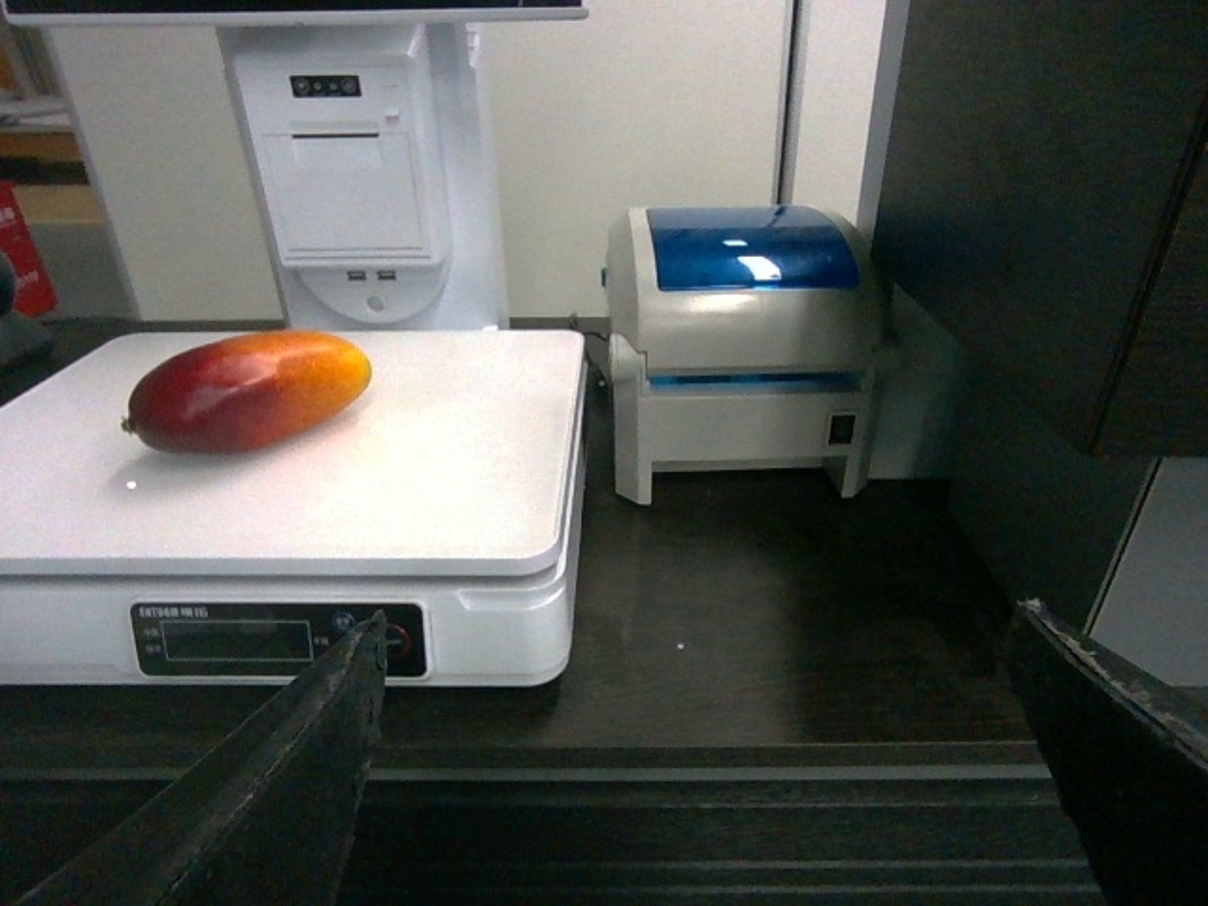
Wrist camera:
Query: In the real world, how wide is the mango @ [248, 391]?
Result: Probably around 5.9 centimetres.
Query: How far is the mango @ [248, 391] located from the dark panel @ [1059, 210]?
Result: About 36.2 centimetres, straight-line.
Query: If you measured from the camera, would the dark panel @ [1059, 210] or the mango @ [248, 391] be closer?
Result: The dark panel is the nearer one.
